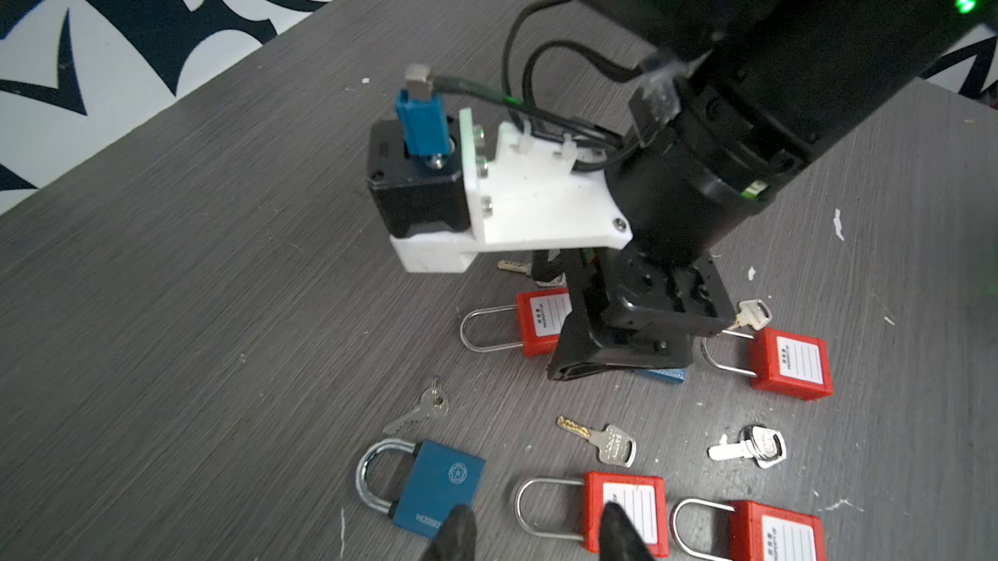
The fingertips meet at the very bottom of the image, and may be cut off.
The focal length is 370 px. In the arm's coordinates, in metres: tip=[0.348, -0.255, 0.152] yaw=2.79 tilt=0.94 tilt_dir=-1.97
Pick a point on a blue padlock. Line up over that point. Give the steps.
Blue padlock: at (448, 472)
Spot straight below the gripper: (516, 523)
Error right in the picture ≈ -0.039 m
Error up in the picture ≈ 0.025 m
Picture right, in the arm's axes = (cos(yaw), sin(yaw)) = (cos(2.79), sin(2.79)) = (-0.939, 0.344)
Picture up, in the arm's axes = (-sin(yaw), cos(yaw)) = (-0.344, -0.939)
Move = error right × picture right + error up × picture up = -0.039 × (-0.939, 0.344) + 0.025 × (-0.344, -0.939) = (0.028, -0.037) m
Target = tip + move = (0.348, -0.255) + (0.028, -0.037) = (0.376, -0.292) m
Length of the move = √(0.028² + (-0.037)²) = 0.046 m
Lined up to begin with (within 0.02 m)? 0.046 ≥ 0.02, so no
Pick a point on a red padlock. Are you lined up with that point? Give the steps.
Red padlock: at (639, 492)
Spot straight below the gripper: (516, 523)
Error right in the picture ≈ 0.070 m
Error up in the picture ≈ 0.014 m
Picture right, in the arm's axes = (cos(yaw), sin(yaw)) = (cos(2.79), sin(2.79)) = (-0.939, 0.344)
Picture up, in the arm's axes = (-sin(yaw), cos(yaw)) = (-0.344, -0.939)
Move = error right × picture right + error up × picture up = 0.070 × (-0.939, 0.344) + 0.014 × (-0.344, -0.939) = (-0.071, 0.011) m
Target = tip + move = (0.348, -0.255) + (-0.071, 0.011) = (0.277, -0.244) m
Length of the move = √((-0.071)² + 0.011²) = 0.072 m
Lined up (within 0.02 m)? 0.072 ≥ 0.02, so no
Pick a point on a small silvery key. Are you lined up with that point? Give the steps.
Small silvery key: at (760, 446)
Spot straight below the gripper: (516, 523)
Error right in the picture ≈ 0.162 m
Error up in the picture ≈ 0.040 m
Picture right, in the arm's axes = (cos(yaw), sin(yaw)) = (cos(2.79), sin(2.79)) = (-0.939, 0.344)
Picture up, in the arm's axes = (-sin(yaw), cos(yaw)) = (-0.344, -0.939)
Move = error right × picture right + error up × picture up = 0.162 × (-0.939, 0.344) + 0.040 × (-0.344, -0.939) = (-0.166, 0.018) m
Target = tip + move = (0.348, -0.255) + (-0.166, 0.018) = (0.182, -0.237) m
Length of the move = √((-0.166)² + 0.018²) = 0.167 m
Lined up (within 0.02 m)? 0.167 ≥ 0.02, so no
